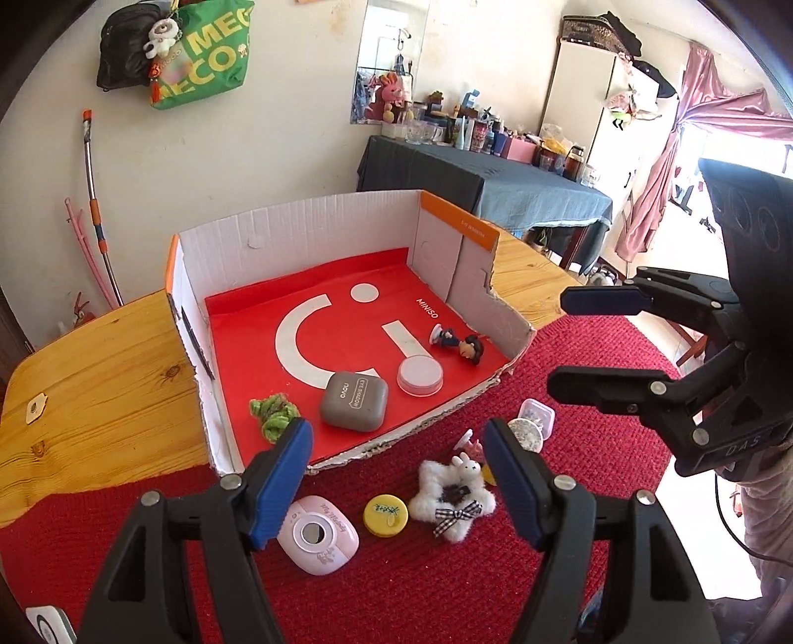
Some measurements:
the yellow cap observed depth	18 cm
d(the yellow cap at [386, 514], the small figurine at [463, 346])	17 cm
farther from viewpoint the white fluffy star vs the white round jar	the white round jar
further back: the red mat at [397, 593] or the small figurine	the small figurine
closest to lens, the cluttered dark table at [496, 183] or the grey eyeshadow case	the grey eyeshadow case
